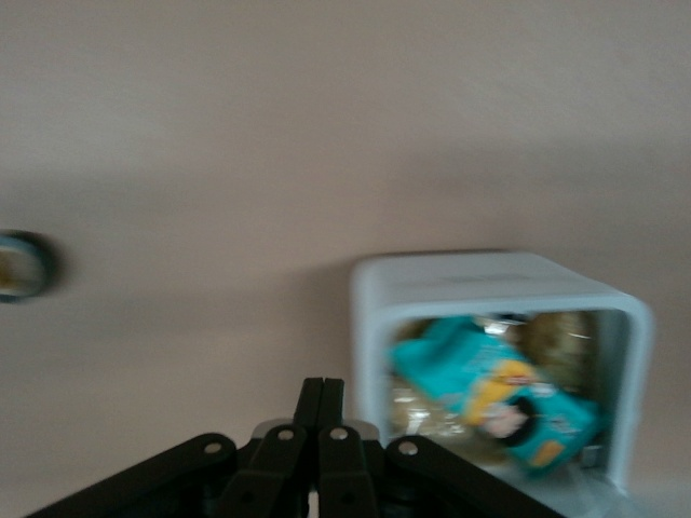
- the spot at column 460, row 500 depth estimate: 91 mm.
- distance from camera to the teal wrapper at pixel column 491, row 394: 217 mm.
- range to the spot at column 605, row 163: 306 mm.
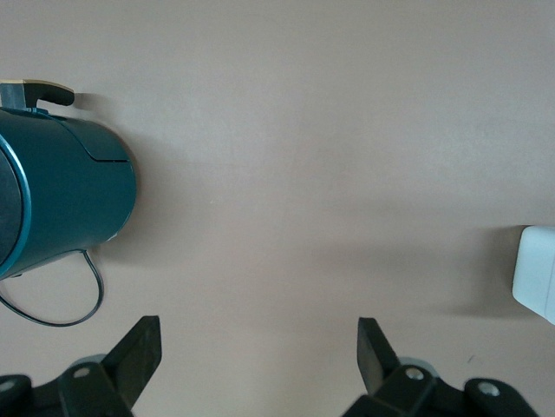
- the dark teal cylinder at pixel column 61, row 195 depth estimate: 413 mm.
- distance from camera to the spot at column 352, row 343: 640 mm.
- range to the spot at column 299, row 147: 592 mm.
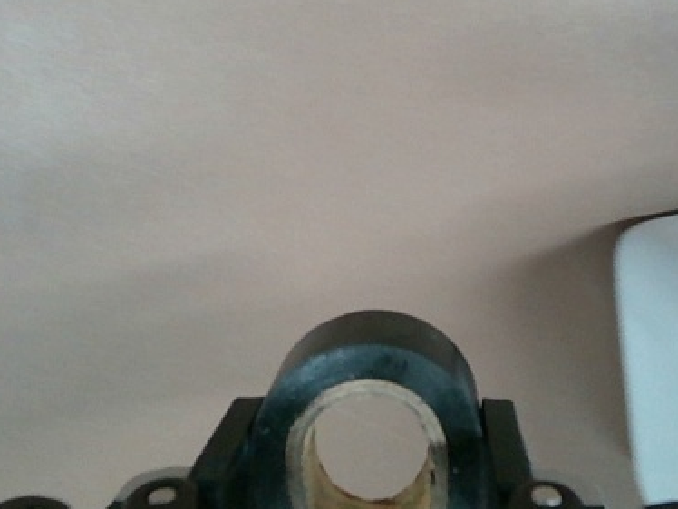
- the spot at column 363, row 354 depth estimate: 145 mm.
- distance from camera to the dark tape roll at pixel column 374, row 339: 147 mm.
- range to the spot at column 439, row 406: 144 mm.
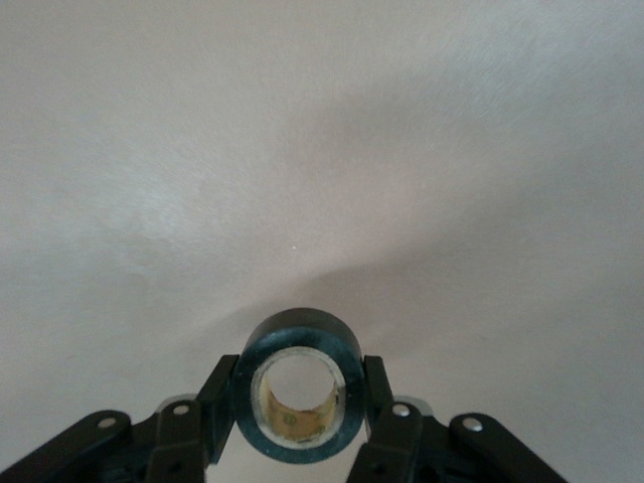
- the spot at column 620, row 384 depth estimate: 206 mm.
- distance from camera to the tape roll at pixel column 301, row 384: 209 mm.
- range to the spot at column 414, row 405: 123 mm.
